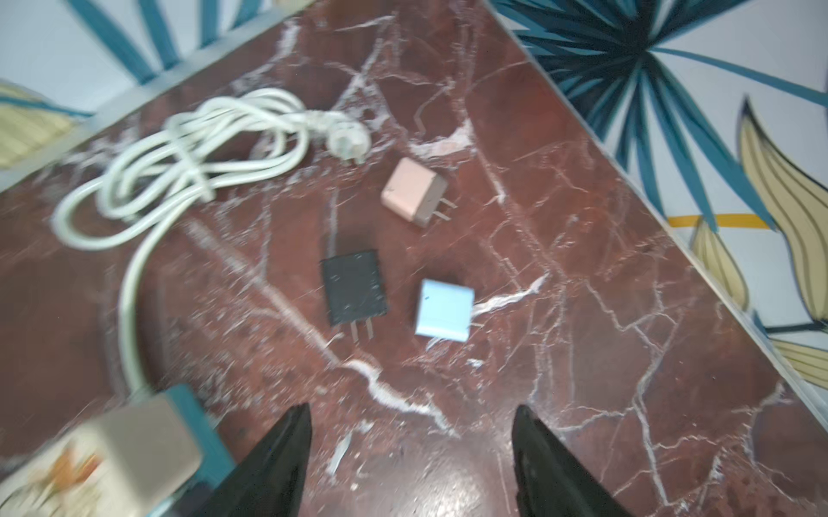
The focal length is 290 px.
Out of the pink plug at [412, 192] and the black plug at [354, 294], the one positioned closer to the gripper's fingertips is the black plug.
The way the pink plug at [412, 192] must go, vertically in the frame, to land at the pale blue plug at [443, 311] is down.
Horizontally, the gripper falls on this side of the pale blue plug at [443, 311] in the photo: left
